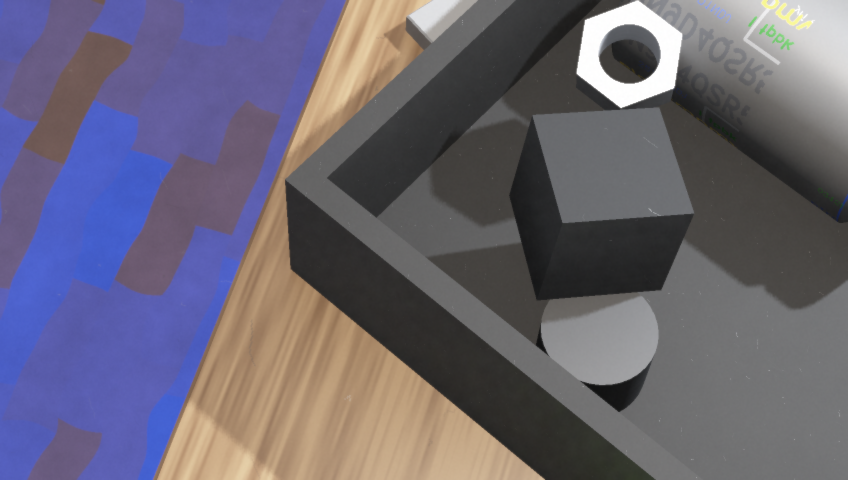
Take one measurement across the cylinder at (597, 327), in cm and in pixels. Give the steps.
True size ≈ 4.3 cm
Edge pixels: (561, 299), (648, 368)
Apparent size = sqrt((648 - 561)^2 + (368 - 299)^2) = 111 px
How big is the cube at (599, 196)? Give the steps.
True size ≈ 7.2 cm
Edge pixels: (593, 111), (608, 294)
Apparent size = sqrt((608 - 593)^2 + (294 - 111)^2) = 184 px
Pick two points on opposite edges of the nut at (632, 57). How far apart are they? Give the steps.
True size ≈ 3.8 cm
Edge pixels: (581, 49), (677, 64)
Apparent size = sqrt((677 - 581)^2 + (64 - 49)^2) = 97 px
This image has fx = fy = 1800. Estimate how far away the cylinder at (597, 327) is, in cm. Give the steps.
Depth = focal length * true size / apparent size = 1800 * 4.3 / 111 = 69.7 cm
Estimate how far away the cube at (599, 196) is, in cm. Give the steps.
Depth = focal length * true size / apparent size = 1800 * 7.2 / 184 = 70.4 cm
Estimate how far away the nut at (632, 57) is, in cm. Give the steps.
Depth = focal length * true size / apparent size = 1800 * 3.8 / 97 = 70.5 cm
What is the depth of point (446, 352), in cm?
68.7
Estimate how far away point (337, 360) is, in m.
0.73
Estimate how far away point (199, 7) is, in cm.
153.9
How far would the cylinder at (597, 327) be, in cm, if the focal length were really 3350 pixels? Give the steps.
Depth = focal length * true size / apparent size = 3350 * 4.3 / 111 = 129.8 cm
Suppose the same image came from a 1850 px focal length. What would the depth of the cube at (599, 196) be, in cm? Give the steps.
Depth = focal length * true size / apparent size = 1850 * 7.2 / 184 = 72.4 cm
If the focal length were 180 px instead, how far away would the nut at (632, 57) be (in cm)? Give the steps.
Depth = focal length * true size / apparent size = 180 * 3.8 / 97 = 7.1 cm
